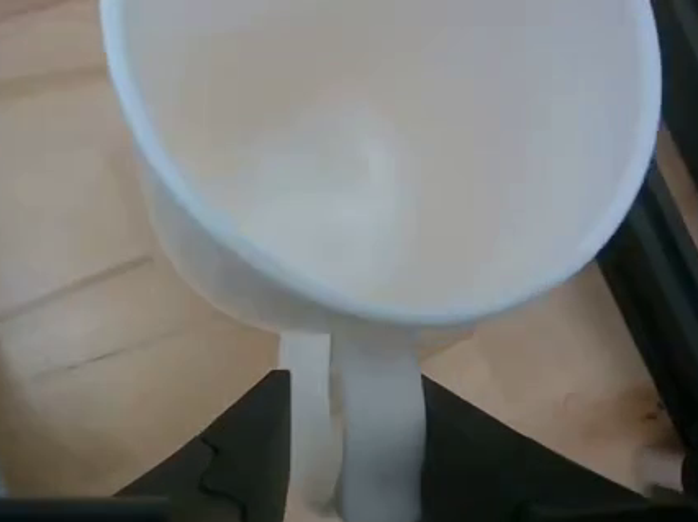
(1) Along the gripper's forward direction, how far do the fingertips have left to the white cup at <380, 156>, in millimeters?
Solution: 46
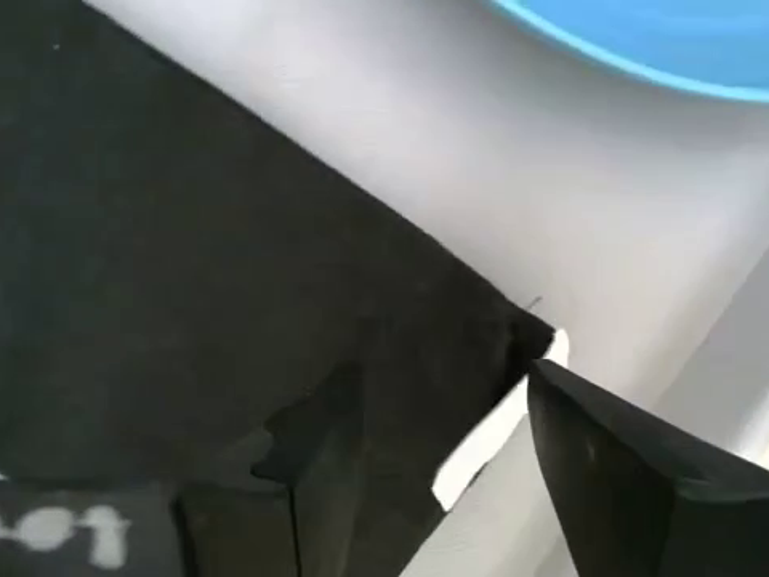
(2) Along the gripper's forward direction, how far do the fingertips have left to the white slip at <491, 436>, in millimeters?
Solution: 15
